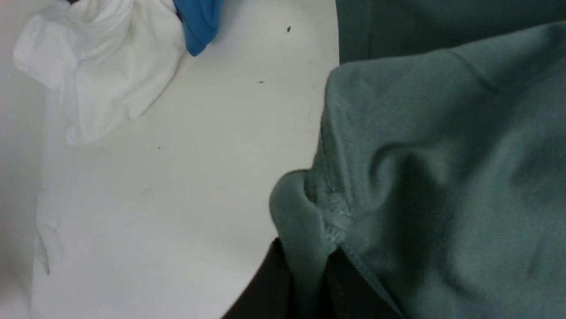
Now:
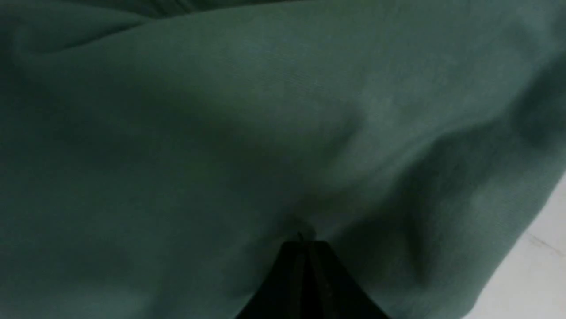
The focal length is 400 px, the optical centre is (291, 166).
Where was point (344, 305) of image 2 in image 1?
on the gripper
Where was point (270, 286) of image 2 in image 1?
on the gripper
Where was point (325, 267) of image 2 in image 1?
on the gripper
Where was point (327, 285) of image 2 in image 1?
on the gripper
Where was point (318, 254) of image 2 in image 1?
on the gripper
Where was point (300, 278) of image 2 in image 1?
on the gripper
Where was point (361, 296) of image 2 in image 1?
on the gripper
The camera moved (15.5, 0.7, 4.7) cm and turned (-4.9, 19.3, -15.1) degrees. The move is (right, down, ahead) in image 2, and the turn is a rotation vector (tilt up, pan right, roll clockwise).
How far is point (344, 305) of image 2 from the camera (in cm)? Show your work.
Same point in image 1: it moves with the camera, so can't triangulate
Depth by eye ≈ 8.0 cm
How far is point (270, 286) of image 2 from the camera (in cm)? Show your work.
Same point in image 1: it moves with the camera, so can't triangulate
Depth by eye ≈ 8.9 cm
